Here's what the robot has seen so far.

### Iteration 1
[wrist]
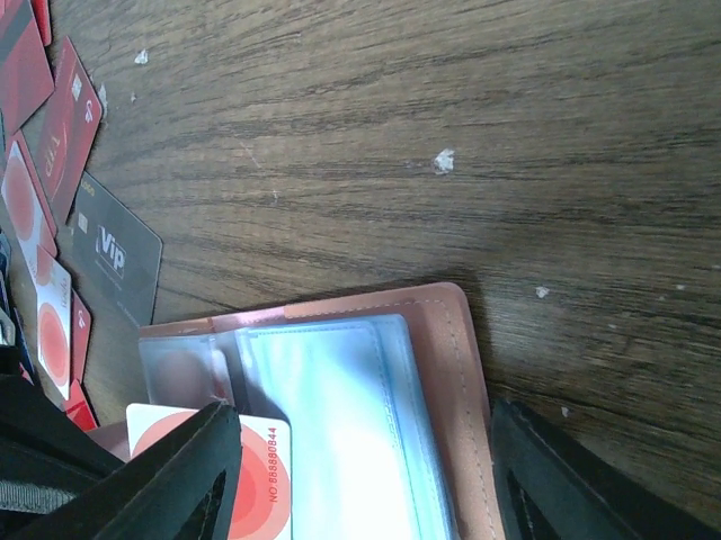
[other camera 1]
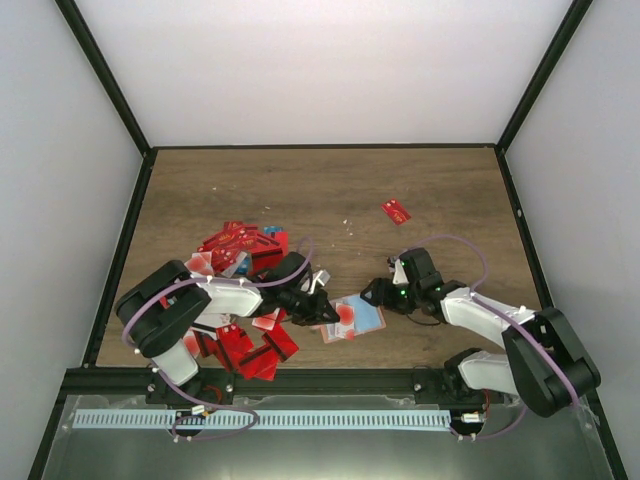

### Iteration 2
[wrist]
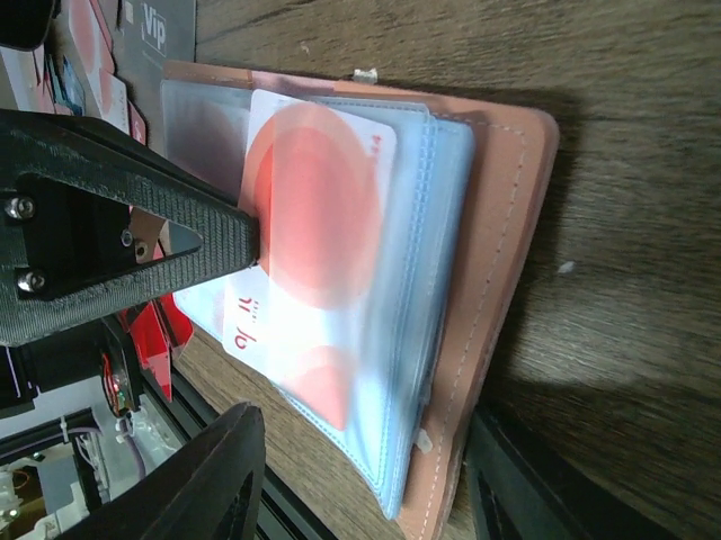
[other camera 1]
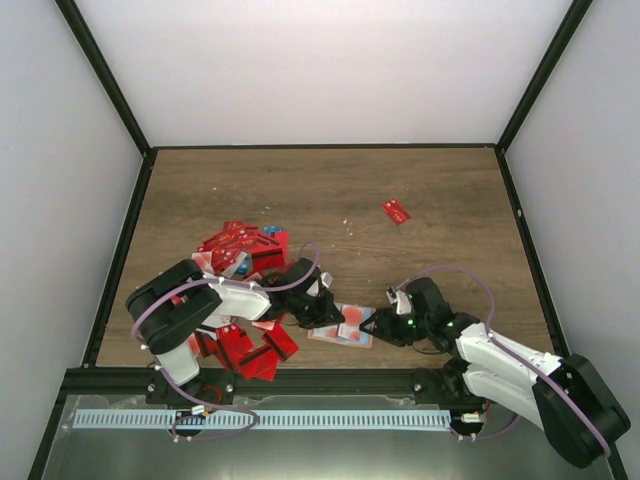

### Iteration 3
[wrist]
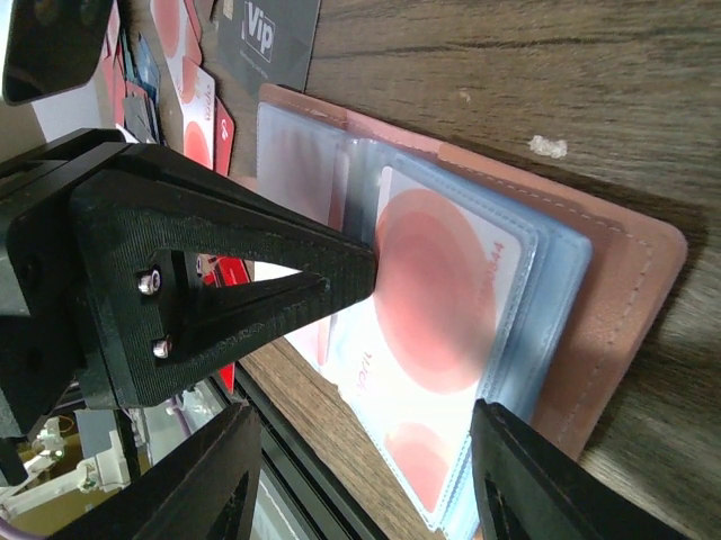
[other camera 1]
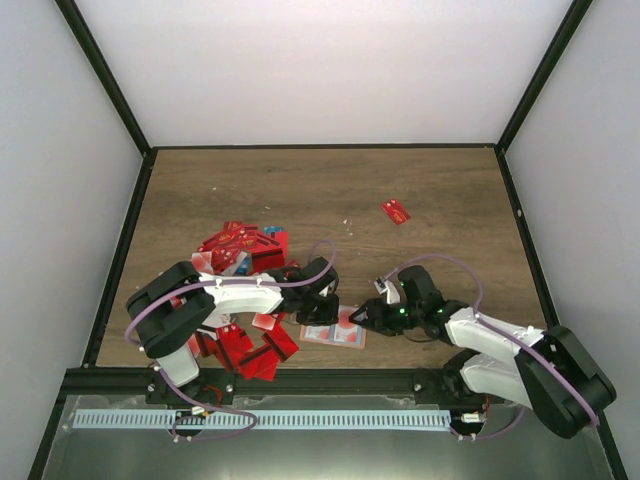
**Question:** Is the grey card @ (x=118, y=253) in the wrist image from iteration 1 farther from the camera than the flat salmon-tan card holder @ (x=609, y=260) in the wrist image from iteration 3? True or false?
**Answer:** true

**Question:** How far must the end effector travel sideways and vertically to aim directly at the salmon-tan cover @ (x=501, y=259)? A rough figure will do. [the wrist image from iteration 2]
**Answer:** 2 cm right, then 4 cm up

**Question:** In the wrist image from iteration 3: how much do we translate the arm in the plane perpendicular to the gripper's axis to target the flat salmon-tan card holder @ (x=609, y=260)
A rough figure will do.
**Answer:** 5 cm right, then 4 cm up

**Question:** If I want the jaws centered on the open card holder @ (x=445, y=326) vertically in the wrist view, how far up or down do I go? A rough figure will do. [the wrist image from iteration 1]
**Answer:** 2 cm up

